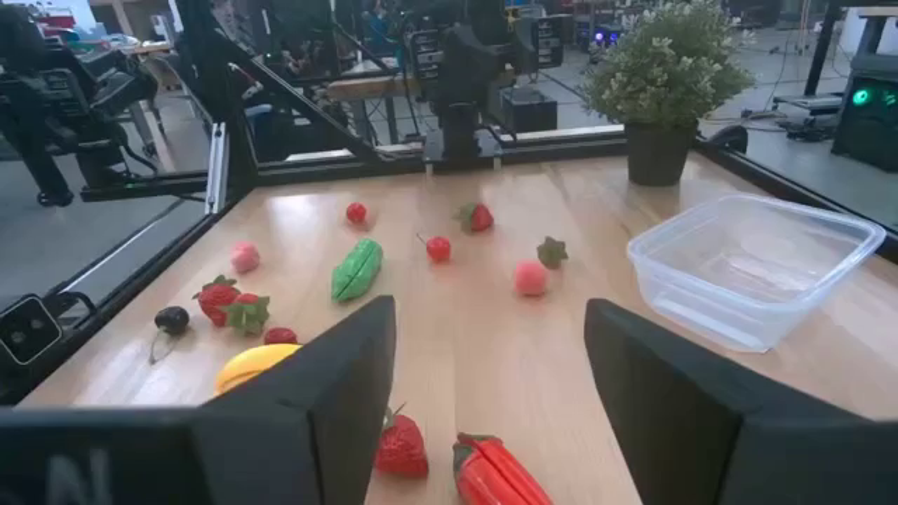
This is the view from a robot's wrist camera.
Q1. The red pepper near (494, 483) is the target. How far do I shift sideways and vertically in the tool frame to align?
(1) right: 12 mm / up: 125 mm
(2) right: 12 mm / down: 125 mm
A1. 2

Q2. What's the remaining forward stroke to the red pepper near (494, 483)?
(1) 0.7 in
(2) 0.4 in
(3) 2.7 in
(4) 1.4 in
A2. 3

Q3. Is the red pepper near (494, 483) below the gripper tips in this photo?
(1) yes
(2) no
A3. 1

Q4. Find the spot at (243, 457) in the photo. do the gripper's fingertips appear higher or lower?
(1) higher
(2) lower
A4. 1

